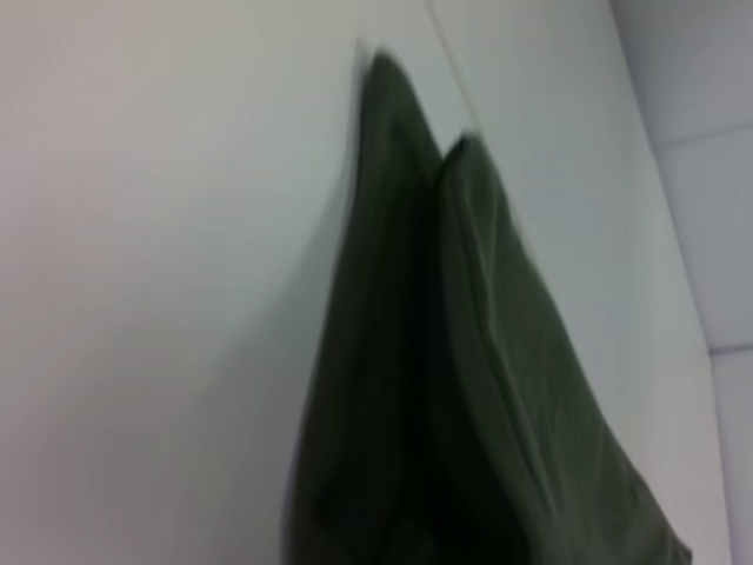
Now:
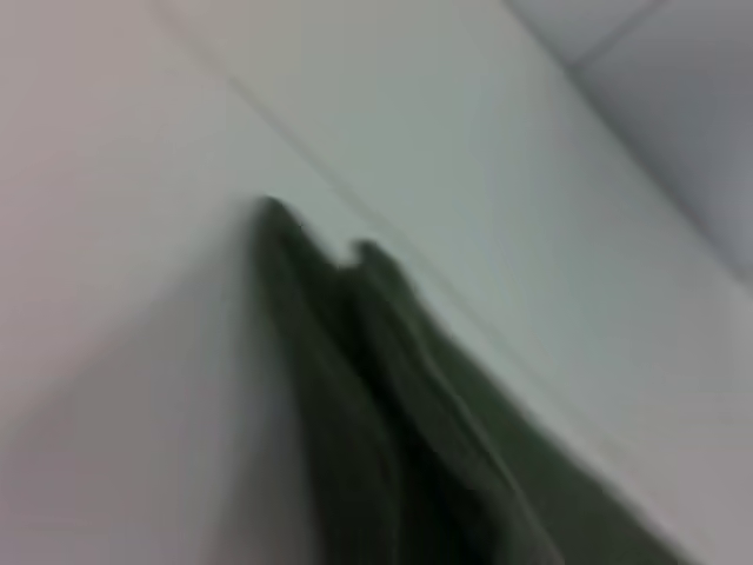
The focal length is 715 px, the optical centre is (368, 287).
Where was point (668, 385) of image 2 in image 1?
[559, 181]
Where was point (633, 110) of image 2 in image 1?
out of view
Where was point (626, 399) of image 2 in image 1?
[518, 164]
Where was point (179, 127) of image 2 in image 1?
out of view
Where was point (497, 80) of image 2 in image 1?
out of view
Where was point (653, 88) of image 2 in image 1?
out of view
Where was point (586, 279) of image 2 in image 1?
[520, 34]
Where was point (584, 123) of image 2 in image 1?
out of view
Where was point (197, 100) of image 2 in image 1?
out of view
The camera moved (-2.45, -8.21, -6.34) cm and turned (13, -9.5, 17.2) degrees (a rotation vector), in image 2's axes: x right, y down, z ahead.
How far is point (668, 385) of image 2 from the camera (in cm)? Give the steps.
In image 1: (559, 181)
Lens distortion: small
With the camera's turn undone = (559, 181) rotated by (-13, 9.5, -17.2) degrees = (669, 269)
Shift in y = 269 - 385 = -116 px
Pixels from centre = 269 - 287 = -18 px
Depth = (focal length * move down - pixels from centre * move ahead) / shift = (715 * (-8.21) - (-18) * (-6.34)) / (-116) = (-5870.15 - 114.12) / (-116) = -5984.27 / (-116) = 51.6 cm
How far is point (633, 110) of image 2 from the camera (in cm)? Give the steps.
In image 1: out of view, so can't triangulate
Estimated depth ≈ 86.2 cm
